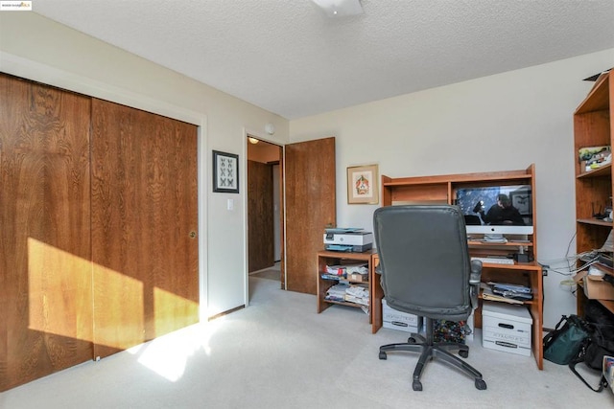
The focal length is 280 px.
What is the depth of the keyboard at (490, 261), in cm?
212.4
